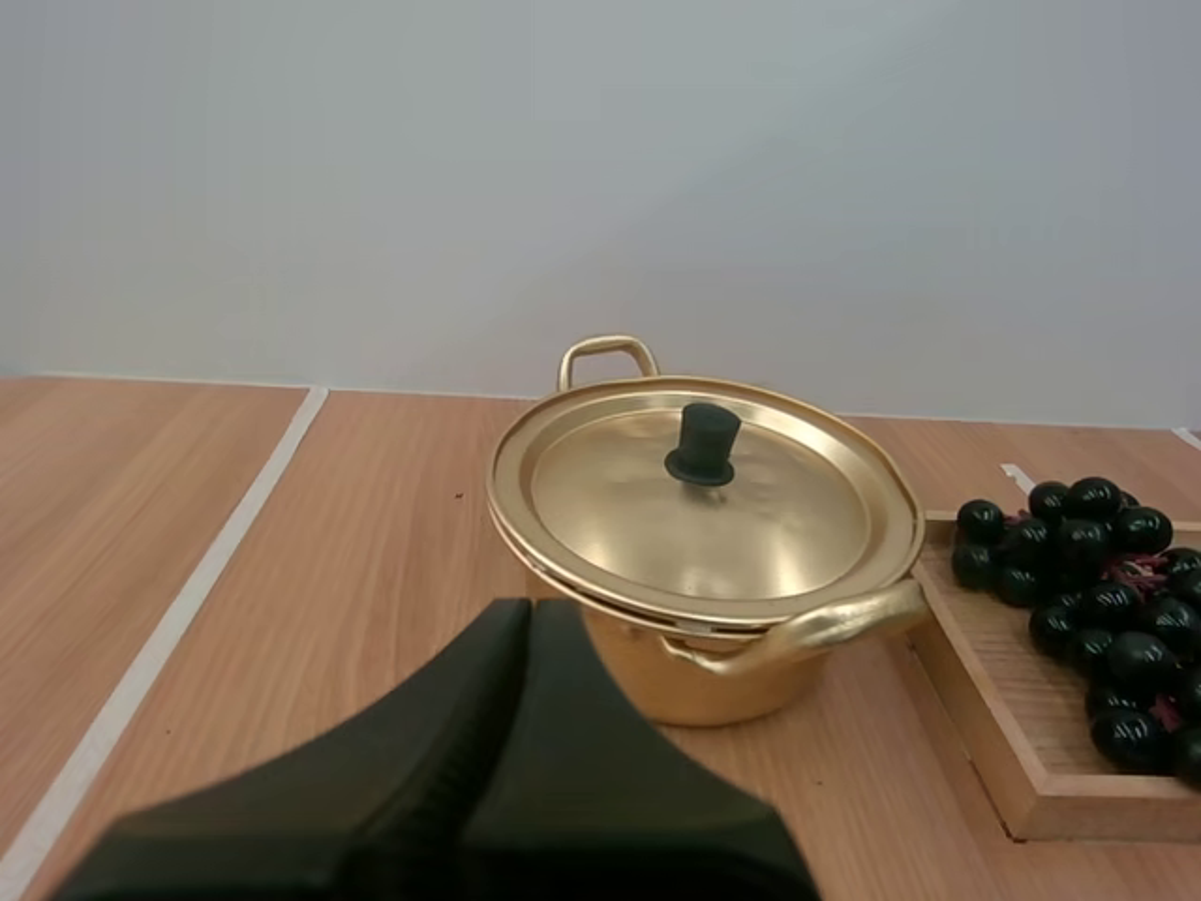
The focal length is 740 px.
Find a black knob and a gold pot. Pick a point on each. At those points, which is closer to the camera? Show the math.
Black knob: at (708, 445), depth ≈ 27.7 cm
Gold pot: at (704, 565), depth ≈ 25.0 cm
Comparison: 25.0 < 27.7
Closer: gold pot
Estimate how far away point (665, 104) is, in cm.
40.5
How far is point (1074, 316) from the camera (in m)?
0.481
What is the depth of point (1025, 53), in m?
0.398
